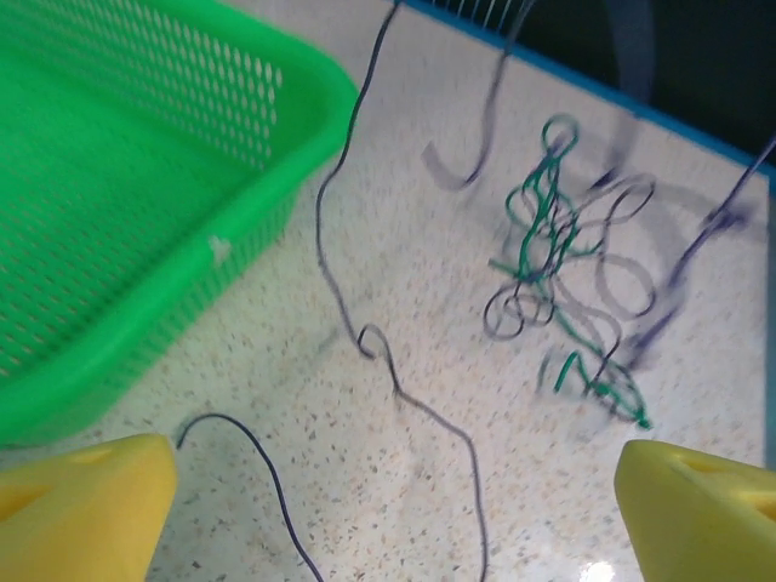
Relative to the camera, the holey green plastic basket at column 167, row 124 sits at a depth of thirty-three centimetres.
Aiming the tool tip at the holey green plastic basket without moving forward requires sixteen centimetres left and three centimetres up.
